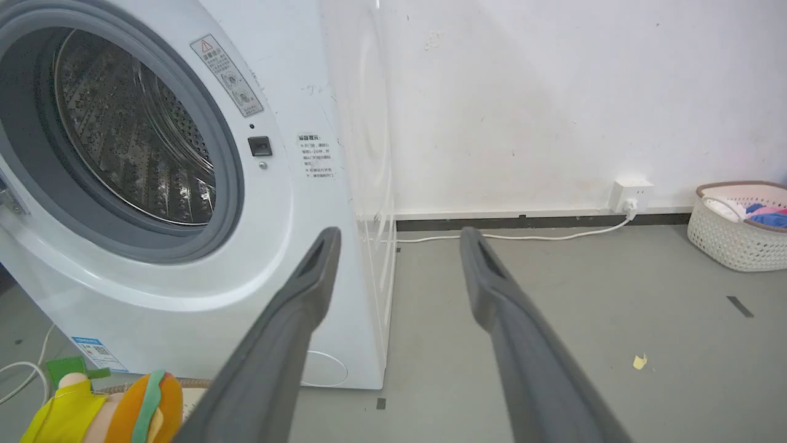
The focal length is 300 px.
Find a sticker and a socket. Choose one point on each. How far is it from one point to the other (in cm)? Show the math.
Sticker: pixel (206, 47), depth ≈ 28.4 cm
Socket: pixel (629, 188), depth ≈ 82.9 cm
Gap across the image ≈ 85.5 cm
Depth gap = 82.9 - 28.4 = 54.5 cm
Total distance = sqrt(gap across the image^2 + depth gap^2) = sqrt(85.5^2 + 54.5^2) = 101.4 cm
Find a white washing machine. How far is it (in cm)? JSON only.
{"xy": [195, 109], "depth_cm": 31.2}
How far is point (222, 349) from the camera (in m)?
0.515
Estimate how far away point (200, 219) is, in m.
0.549
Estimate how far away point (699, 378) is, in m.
0.525
